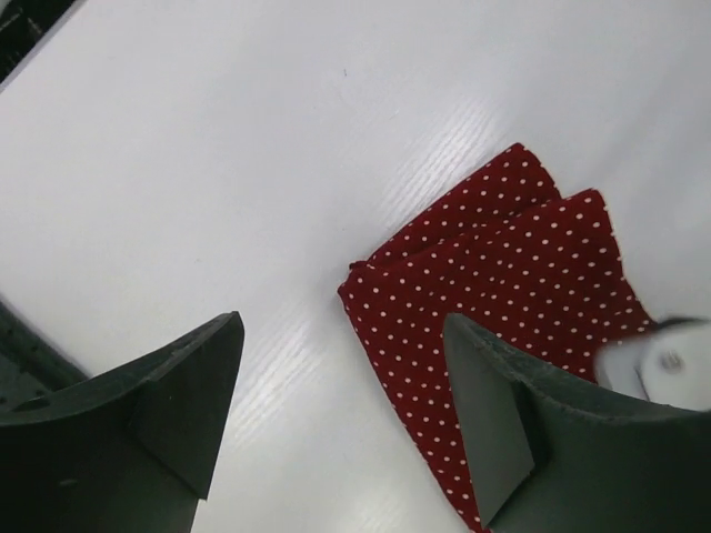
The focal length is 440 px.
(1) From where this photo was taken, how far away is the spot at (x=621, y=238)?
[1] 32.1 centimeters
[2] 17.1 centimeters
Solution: [1] 32.1 centimeters
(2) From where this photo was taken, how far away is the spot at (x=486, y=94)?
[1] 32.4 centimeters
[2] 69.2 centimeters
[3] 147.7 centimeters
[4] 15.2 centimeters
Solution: [1] 32.4 centimeters
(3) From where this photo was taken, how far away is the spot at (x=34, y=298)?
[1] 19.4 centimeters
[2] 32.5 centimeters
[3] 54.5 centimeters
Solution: [2] 32.5 centimeters
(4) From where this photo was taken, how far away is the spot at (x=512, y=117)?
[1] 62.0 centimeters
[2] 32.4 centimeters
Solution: [2] 32.4 centimeters
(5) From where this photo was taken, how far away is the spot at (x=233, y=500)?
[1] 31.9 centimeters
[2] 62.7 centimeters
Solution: [1] 31.9 centimeters
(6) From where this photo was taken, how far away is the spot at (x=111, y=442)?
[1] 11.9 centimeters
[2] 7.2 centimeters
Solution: [2] 7.2 centimeters
